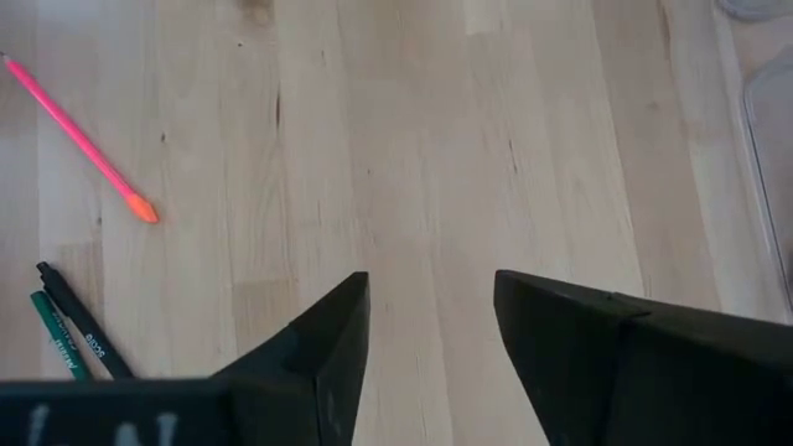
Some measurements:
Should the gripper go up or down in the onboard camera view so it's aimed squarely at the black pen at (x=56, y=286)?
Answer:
down
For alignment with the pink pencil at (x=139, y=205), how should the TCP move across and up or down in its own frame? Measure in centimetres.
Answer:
19.7 cm left / 3.4 cm down
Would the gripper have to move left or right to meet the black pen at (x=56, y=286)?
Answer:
left
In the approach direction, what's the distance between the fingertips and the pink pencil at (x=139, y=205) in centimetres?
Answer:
roughly 17.3 cm
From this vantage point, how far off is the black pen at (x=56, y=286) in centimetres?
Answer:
roughly 28.0 cm
